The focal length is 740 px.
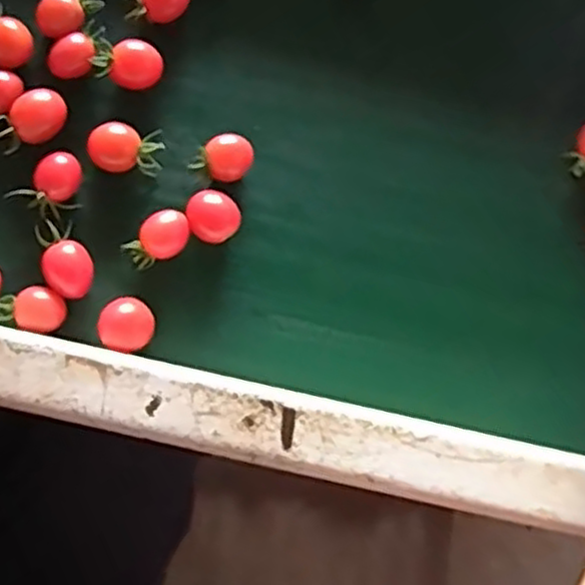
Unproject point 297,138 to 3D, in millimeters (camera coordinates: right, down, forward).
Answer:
(2, -86, 410)

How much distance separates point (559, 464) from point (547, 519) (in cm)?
2.4

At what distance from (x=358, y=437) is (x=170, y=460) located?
0.825ft

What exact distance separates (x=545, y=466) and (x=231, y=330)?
0.520 feet

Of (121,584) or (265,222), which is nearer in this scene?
(265,222)

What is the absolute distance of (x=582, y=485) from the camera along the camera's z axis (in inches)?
14.18

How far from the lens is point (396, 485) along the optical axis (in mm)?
347

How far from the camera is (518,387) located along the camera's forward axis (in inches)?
16.33

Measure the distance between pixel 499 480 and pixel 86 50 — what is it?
293mm

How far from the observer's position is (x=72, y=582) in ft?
1.809

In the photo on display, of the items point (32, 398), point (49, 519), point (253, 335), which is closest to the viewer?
point (32, 398)

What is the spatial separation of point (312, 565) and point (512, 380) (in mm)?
571

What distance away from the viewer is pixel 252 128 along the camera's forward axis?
404mm

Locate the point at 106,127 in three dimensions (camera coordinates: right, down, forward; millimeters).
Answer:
(-99, -87, 376)

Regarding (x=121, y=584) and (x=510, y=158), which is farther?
(x=121, y=584)

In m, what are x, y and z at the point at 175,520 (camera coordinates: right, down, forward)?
(-0.089, 0.166, 0.561)

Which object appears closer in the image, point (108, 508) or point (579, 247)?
point (579, 247)

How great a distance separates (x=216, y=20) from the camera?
0.408m

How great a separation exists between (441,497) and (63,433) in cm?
30.2

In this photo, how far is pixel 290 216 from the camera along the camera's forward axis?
0.406m

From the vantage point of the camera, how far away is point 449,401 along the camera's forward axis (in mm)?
407

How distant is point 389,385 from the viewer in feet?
1.318

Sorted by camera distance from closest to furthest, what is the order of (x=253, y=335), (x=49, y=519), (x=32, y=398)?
(x=32, y=398) < (x=253, y=335) < (x=49, y=519)
